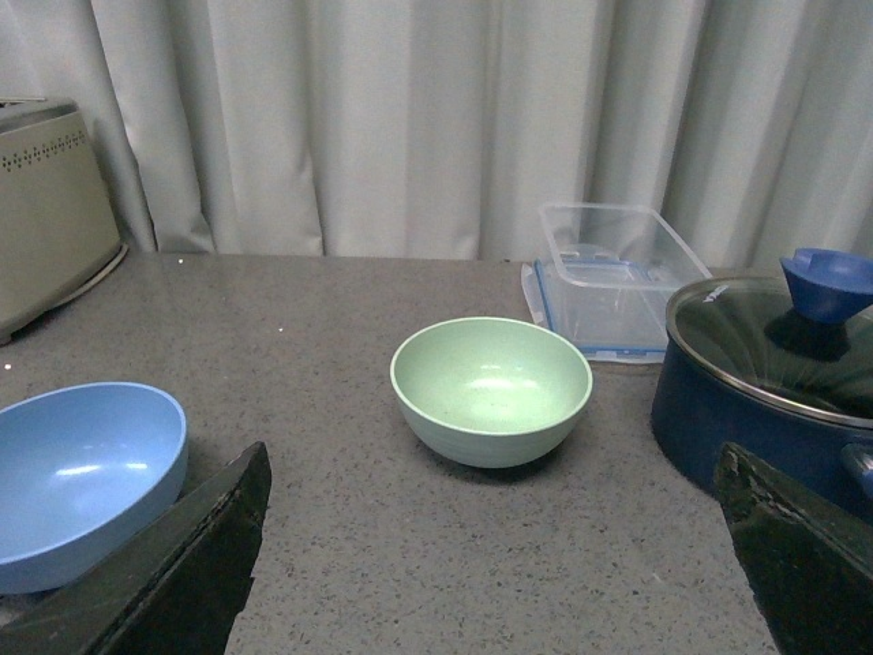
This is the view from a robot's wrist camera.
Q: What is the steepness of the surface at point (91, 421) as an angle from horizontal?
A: 72 deg.
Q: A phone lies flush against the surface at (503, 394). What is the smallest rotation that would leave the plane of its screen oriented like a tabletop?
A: 32 deg.
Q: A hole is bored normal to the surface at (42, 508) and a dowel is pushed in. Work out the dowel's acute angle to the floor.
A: 83 deg.
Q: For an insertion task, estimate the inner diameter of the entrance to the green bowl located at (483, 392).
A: 13 centimeters.
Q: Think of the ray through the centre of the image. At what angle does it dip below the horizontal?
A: 29 deg.
